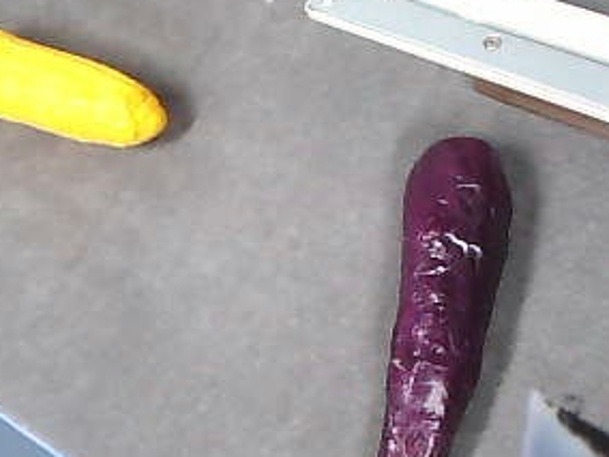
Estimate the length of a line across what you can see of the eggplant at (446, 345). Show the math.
Real span ≈ 3.5 cm
Opposite edges: (392, 339), (482, 349)
Apparent span = √((482 − 392)² + (349 − 339)²) = 91 px
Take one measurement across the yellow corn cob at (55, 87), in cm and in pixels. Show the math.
Real span ≈ 4.0 cm
Opposite edges: (41, 129), (67, 54)
Apparent span = √((67 − 41)² + (129 − 54)²) = 79 px
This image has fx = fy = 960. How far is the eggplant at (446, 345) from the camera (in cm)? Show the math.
Distance = focal length × real span / apparent span = 960 × 3.5 / 91 = 36.9 cm
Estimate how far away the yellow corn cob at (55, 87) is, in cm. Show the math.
Distance = focal length × real span / apparent span = 960 × 4.0 / 79 = 48.6 cm
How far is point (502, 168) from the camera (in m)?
0.405
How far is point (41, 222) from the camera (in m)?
0.503
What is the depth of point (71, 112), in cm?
47.4
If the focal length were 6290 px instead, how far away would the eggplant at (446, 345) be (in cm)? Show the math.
Distance = focal length × real span / apparent span = 6290 × 3.5 / 91 = 241.9 cm
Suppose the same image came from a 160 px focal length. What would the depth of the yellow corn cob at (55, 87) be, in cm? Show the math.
Distance = focal length × real span / apparent span = 160 × 4.0 / 79 = 8.1 cm
